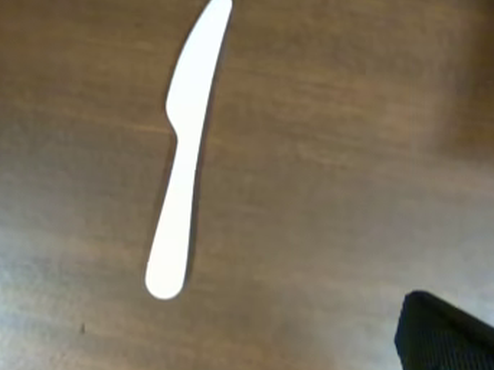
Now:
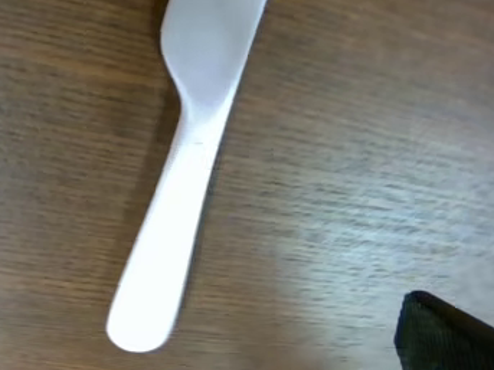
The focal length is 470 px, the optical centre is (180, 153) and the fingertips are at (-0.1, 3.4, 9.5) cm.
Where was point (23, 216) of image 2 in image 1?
[96, 207]
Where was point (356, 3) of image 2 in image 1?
[257, 87]
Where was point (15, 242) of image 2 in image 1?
[92, 224]
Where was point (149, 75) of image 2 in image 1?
[162, 126]
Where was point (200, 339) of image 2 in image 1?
[210, 297]
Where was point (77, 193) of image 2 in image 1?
[129, 193]
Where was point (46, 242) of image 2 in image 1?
[112, 223]
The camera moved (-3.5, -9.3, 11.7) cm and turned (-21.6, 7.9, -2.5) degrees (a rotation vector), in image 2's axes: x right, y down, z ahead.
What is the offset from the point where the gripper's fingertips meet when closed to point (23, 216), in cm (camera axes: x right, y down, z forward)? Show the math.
In image 1: (96, 207)
Lens distortion: small
Without the rotation = (96, 207) rotated by (21.6, -7.9, 2.5) degrees = (24, 20)
Parallax in y = 20 − 216 = -196 px
Pixels from centre = 20 − 153 = -133 px
Depth = (focal length × move down − pixels from centre × move ahead) ÷ parallax = (470 × (-9.3) − (-133) × 11.7) ÷ (-196) = (-4371 − (-1556.1)) ÷ (-196) = -2814.9 ÷ (-196) = 14.4 cm
Right of the camera = (x − centre x) × depth ÷ focal length = (23 − 180) × 14.4 ÷ 470 = -4.8 cm
Down from the camera = (y − centre y) × depth ÷ focal length = (216 − 153) × 14.4 ÷ 470 = 1.9 cm
Offset = (right, down, depth) − fingertips = (-4.8, 1.9, 14.4) − (-0.1, 3.4, 9.5) = (-4.7, -1.5, 4.9) cm
Between the fingers? no
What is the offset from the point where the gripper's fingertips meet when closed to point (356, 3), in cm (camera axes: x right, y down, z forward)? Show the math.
In image 1: (257, 87)
Lens distortion: small
Without the rotation = (257, 87) rotated by (21.6, -7.9, 2.5) degrees = (204, -109)
Parallax in x = 204 − 356 = -152 px
Pixels from centre = 204 − 180 = 24 px
Depth = (focal length × move right − pixels from centre × move ahead) ÷ parallax = (470 × (-3.5) − 24 × 11.7) ÷ (-152) = (-1645 − 280.8) ÷ (-152) = -1925.8 ÷ (-152) = 12.7 cm
Right of the camera = (x − centre x) × depth ÷ focal length = (356 − 180) × 12.7 ÷ 470 = 4.8 cm
Down from the camera = (y − centre y) × depth ÷ focal length = (3 − 153) × 12.7 ÷ 470 = -4.1 cm
Offset = (right, down, depth) − fingertips = (4.8, -4.1, 12.7) − (-0.1, 3.4, 9.5) = (4.9, -7.5, 3.2) cm
Between the fingers? no
